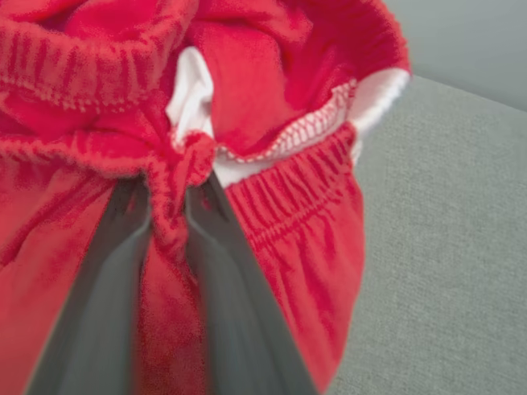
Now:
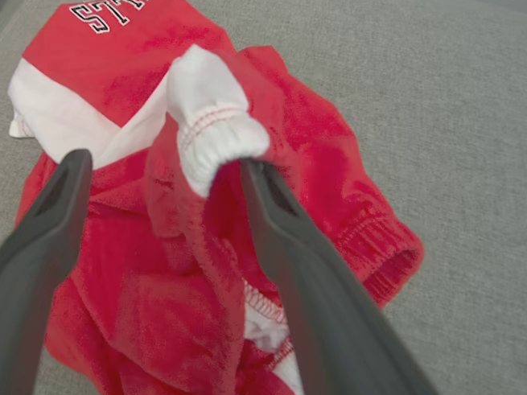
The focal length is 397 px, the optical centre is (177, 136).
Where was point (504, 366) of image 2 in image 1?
[434, 381]
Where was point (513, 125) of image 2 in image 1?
[459, 192]
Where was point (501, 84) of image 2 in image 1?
[453, 158]
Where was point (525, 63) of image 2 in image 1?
[475, 141]
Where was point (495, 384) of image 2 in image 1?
[426, 394]
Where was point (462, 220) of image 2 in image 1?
[411, 265]
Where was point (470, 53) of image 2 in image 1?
[430, 130]
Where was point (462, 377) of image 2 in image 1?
[401, 387]
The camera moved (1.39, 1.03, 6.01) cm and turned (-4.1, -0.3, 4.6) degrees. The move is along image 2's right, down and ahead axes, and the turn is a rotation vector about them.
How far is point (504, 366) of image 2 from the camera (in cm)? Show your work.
Same point in image 1: (434, 381)
Lens distortion: too large to triangulate
Depth: about 16.7 cm
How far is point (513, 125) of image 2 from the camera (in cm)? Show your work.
Same point in image 1: (459, 192)
Lens distortion: too large to triangulate
Depth: about 21.9 cm
